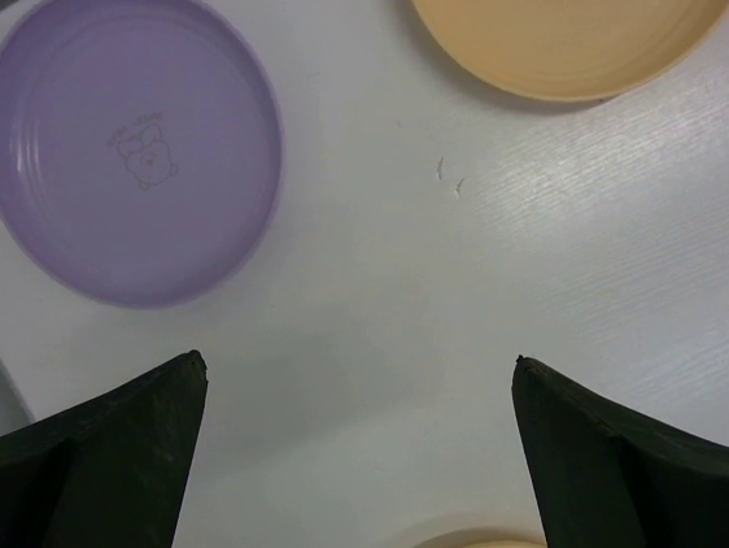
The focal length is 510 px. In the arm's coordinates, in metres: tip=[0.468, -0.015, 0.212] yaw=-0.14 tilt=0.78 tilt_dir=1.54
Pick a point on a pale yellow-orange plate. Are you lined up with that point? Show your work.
Pale yellow-orange plate: pixel (544, 46)
Going straight down, the gripper lands at: (407, 305)
Gap right in the image ≈ 0.085 m
Gap up in the image ≈ 0.158 m
Image right, in the arm's axes = (cos(yaw), sin(yaw)) = (cos(-0.14), sin(-0.14)) = (0.990, -0.140)
Image up, in the arm's axes = (-sin(yaw), cos(yaw)) = (0.140, 0.990)
Move = gap right × image right + gap up × image up = 0.085 × (0.990, -0.140) + 0.158 × (0.140, 0.990) = (0.106, 0.145) m
Target = tip + move = (0.468, -0.015) + (0.106, 0.145) = (0.574, 0.130) m
Length of the move = √(0.106² + 0.145²) = 0.180 m
Lined up (within 0.02 m)? 0.180 ≥ 0.02, so no
